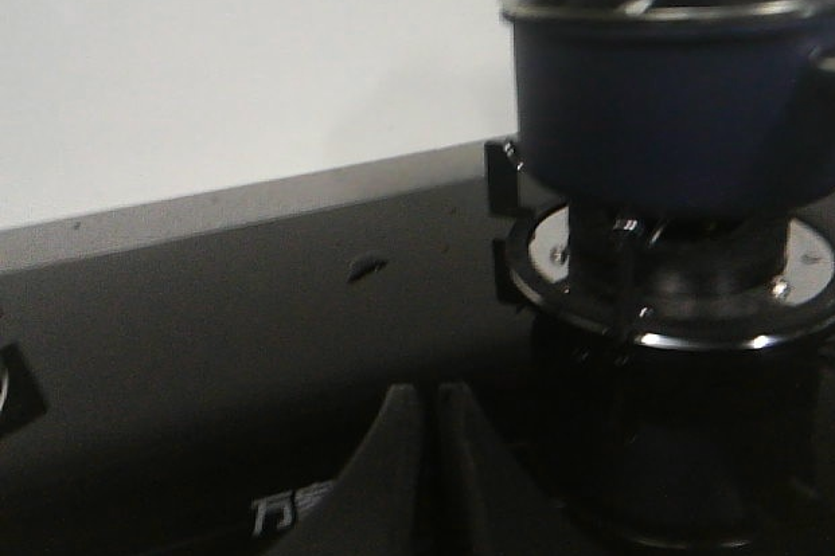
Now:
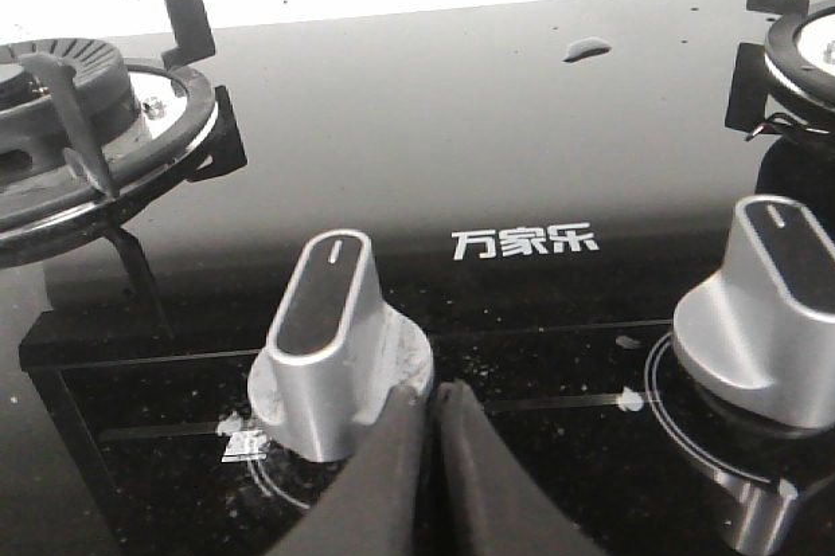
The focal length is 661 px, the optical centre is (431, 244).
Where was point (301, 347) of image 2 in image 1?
out of view
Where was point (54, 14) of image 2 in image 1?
out of view
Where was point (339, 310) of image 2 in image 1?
out of view
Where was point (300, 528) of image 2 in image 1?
on the gripper
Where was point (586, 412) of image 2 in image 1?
out of view
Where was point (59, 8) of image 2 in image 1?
out of view
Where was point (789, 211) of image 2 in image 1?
hidden
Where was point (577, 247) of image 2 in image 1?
hidden
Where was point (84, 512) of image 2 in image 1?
out of view
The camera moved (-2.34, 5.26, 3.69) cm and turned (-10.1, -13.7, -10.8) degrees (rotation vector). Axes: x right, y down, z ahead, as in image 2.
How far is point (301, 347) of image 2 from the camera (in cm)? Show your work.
Match in image 1: out of view, so can't triangulate
Estimated depth ≈ 13.0 cm
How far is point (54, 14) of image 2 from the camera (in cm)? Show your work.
Match in image 1: out of view, so can't triangulate
Estimated depth ≈ 53.0 cm
